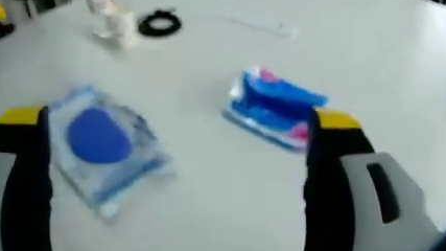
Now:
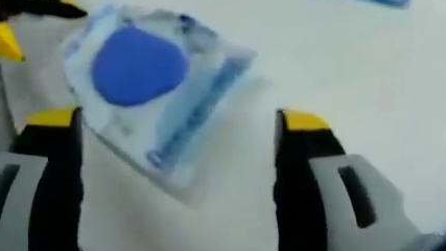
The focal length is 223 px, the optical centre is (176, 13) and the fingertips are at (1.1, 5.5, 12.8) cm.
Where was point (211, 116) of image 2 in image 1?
[136, 184]
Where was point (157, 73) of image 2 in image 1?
[110, 148]
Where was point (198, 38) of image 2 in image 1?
[143, 136]
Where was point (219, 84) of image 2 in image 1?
[147, 169]
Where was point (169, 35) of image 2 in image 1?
[126, 125]
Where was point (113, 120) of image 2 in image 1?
[75, 167]
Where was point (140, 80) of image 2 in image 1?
[99, 149]
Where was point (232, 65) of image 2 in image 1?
[157, 161]
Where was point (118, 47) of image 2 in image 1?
[89, 120]
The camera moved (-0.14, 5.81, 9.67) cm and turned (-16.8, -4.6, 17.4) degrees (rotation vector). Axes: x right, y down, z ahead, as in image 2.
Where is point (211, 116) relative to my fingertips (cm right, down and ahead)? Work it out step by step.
Same point in image 1: (136, 184)
Lens distortion: too large to triangulate
Depth by eye ≈ 14.2 cm
Right of the camera ≈ 2.4 cm
Down from the camera ≈ 7.2 cm
Offset = (right, down, depth) - fingertips = (2.4, 7.2, 14.2) - (1.1, 5.5, 12.8) = (1.3, 1.7, 1.4) cm
Would the fingertips close on that exact spot? maybe
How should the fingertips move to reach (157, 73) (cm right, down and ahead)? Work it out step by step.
Same point in image 1: (110, 148)
Lens distortion: too large to triangulate
Depth by eye ≈ 16.9 cm
Right of the camera ≈ -1.5 cm
Down from the camera ≈ 4.7 cm
Offset = (right, down, depth) - fingertips = (-1.5, 4.7, 16.9) - (1.1, 5.5, 12.8) = (-2.6, -0.8, 4.1) cm
Would the fingertips close on that exact spot? no
